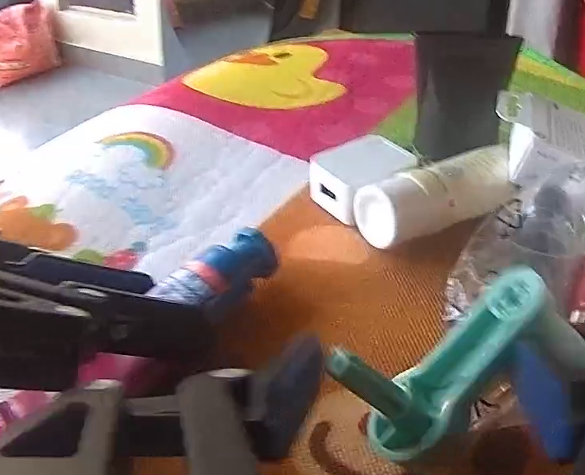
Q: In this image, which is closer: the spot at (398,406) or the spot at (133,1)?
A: The spot at (398,406).
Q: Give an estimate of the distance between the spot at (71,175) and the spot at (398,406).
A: 0.223 m.
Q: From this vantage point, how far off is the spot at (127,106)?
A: 0.378 m.
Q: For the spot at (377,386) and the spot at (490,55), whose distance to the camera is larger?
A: The spot at (490,55).
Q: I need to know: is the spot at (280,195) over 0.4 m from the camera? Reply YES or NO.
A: NO.
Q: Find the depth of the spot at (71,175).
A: 0.301 m.
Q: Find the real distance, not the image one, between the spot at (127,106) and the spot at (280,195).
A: 0.152 m.
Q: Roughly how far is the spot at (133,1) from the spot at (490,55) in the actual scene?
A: 1.724 m.
